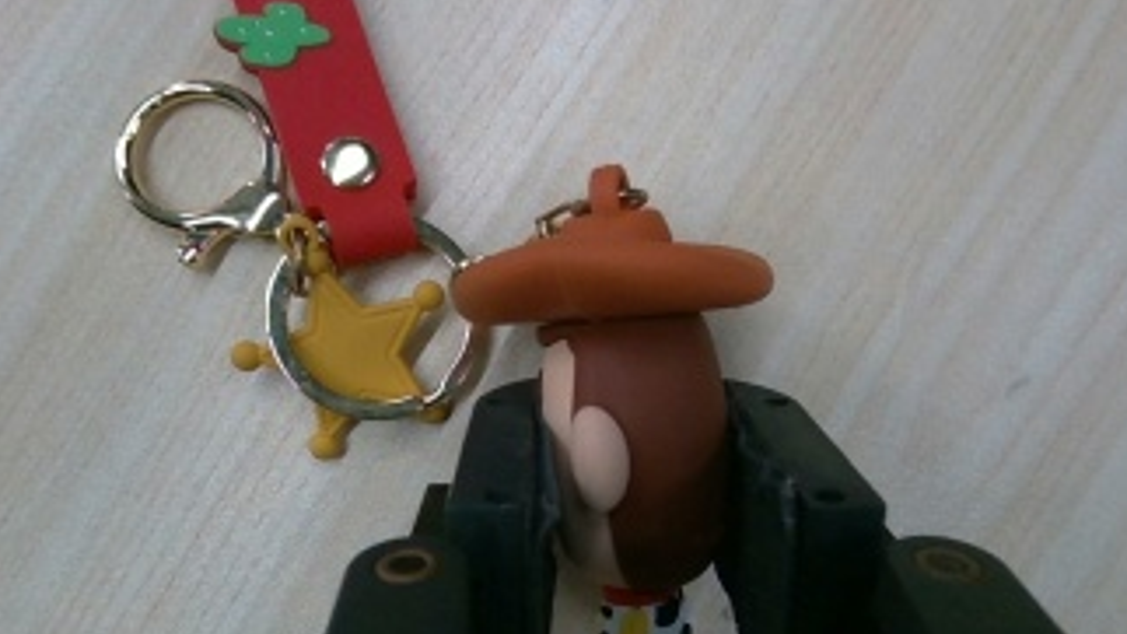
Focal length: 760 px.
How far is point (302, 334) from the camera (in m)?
0.103
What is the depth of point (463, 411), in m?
0.110
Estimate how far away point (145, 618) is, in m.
0.110
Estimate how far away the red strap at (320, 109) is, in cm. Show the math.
Actual size ≈ 1.5 cm
Edge pixels: (276, 125), (382, 87)
Apparent size = √((382 − 276)² + (125 − 87)²) = 113 px
Depth = focal length × actual size ÷ apparent size = 760 × 1.5 ÷ 113 = 10.1 cm
